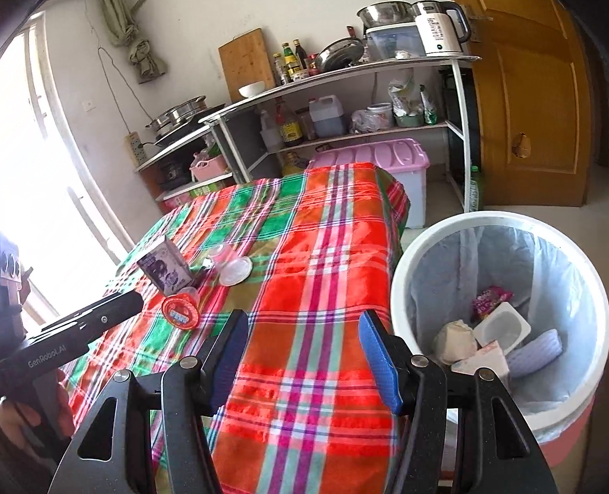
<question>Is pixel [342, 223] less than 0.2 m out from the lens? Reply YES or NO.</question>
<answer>NO</answer>
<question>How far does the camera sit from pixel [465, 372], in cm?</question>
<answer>around 15.1 cm</answer>
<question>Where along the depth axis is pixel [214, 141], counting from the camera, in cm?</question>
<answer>around 107.8 cm</answer>
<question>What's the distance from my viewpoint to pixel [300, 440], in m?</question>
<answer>around 0.122 m</answer>
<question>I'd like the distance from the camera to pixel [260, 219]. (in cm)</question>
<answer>around 37.9 cm</answer>
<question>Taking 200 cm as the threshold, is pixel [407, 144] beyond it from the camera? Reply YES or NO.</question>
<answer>NO</answer>
